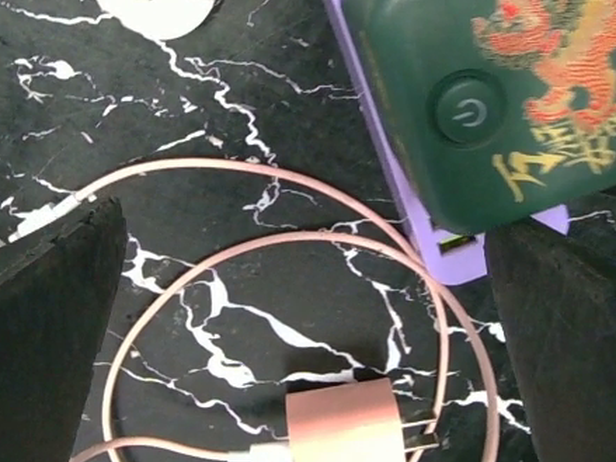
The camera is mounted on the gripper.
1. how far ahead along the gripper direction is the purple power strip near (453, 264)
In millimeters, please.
Approximately 13 mm
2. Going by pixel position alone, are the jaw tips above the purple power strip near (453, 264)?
Yes
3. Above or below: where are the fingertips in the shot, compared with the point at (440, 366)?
Above
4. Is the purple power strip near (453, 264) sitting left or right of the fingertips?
Right
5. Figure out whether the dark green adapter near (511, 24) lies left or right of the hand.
Right
